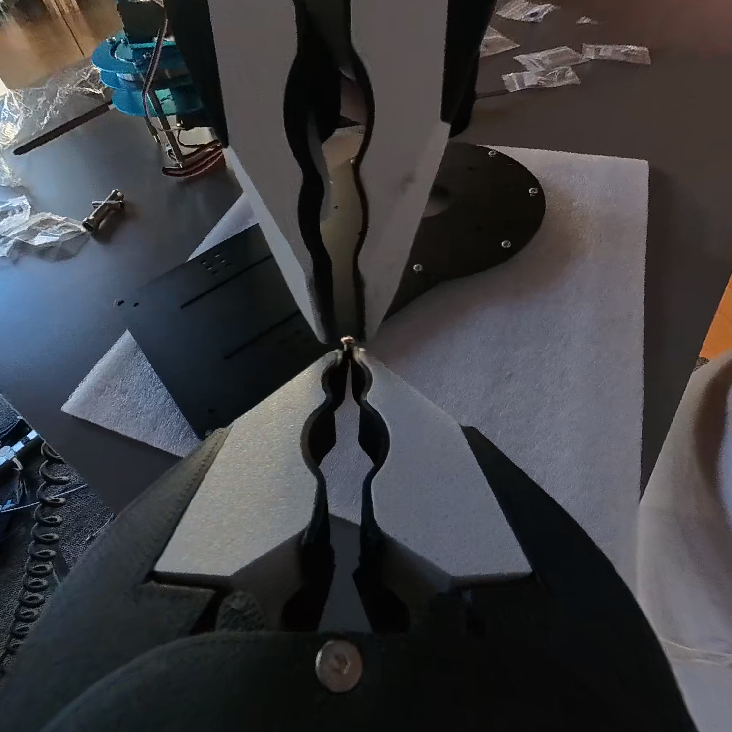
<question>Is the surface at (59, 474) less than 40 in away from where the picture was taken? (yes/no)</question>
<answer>no</answer>
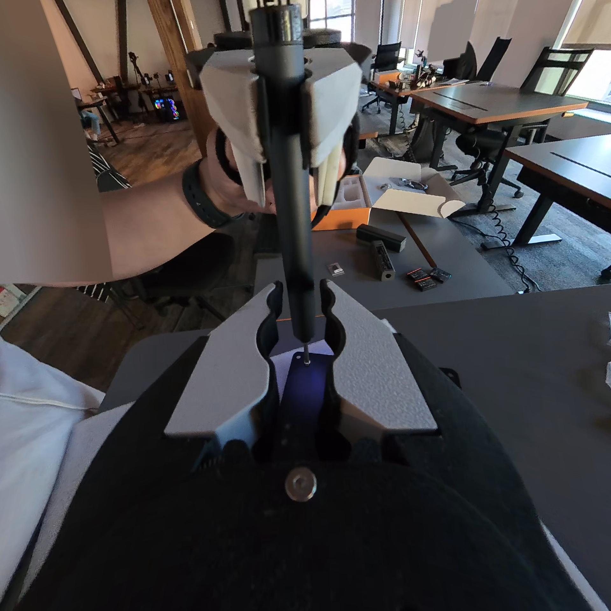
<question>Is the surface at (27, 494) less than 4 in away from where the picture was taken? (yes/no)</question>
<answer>no</answer>
